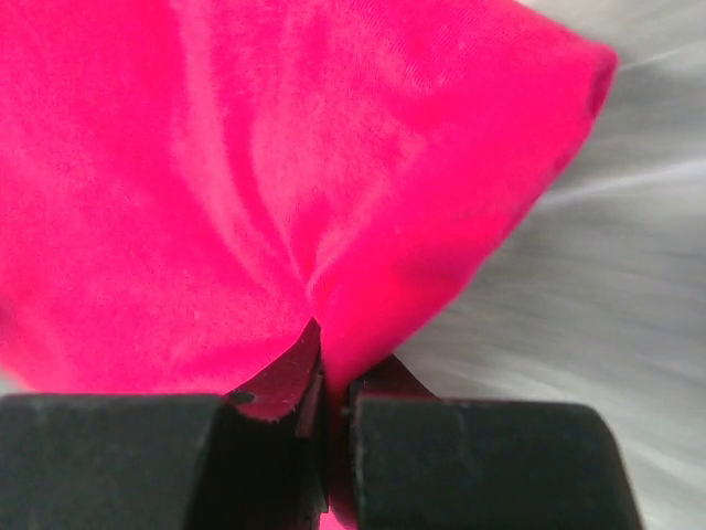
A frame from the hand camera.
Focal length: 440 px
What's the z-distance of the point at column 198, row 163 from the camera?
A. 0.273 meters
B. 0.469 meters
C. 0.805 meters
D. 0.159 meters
D.

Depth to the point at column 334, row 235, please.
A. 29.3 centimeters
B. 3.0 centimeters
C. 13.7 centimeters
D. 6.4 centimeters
C.

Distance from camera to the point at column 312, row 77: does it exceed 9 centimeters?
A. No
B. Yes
B.

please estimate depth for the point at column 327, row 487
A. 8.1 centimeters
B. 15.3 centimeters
A.

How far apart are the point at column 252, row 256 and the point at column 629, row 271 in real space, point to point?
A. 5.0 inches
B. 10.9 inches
A.

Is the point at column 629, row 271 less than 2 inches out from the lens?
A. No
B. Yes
A.

